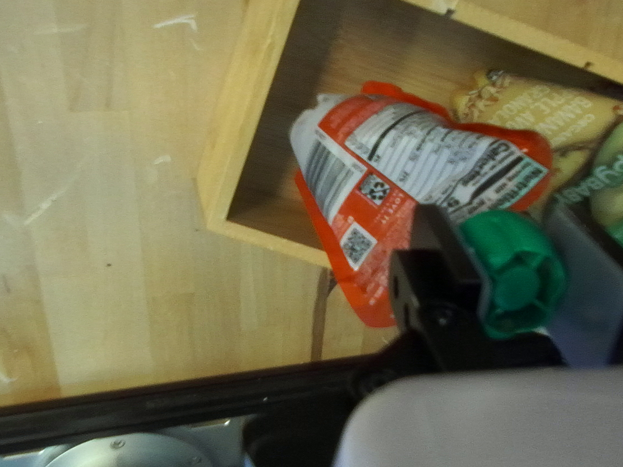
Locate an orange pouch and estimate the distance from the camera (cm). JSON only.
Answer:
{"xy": [403, 164], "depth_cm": 19.4}

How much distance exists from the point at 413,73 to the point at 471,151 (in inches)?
5.47

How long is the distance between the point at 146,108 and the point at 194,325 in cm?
13.9

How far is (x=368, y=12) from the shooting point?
0.932 feet

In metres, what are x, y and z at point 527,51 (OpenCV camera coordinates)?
(0.112, -0.094, 0.311)

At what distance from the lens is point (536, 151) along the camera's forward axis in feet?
0.56

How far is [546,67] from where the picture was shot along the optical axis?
11.98 inches

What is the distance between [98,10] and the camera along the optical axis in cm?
25.7

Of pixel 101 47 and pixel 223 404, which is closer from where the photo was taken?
pixel 101 47

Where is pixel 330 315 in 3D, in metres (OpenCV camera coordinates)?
(0.012, 0.054, 0.383)

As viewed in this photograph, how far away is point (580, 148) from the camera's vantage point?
0.26 metres

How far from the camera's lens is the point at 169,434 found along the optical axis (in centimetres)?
37.5

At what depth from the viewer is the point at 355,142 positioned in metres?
0.22

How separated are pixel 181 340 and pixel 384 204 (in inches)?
8.19

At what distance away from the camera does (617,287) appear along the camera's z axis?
133 mm

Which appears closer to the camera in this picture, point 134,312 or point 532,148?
point 532,148

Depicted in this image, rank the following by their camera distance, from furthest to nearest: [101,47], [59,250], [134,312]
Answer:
[134,312] → [59,250] → [101,47]

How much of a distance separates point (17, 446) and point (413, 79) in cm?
31.2
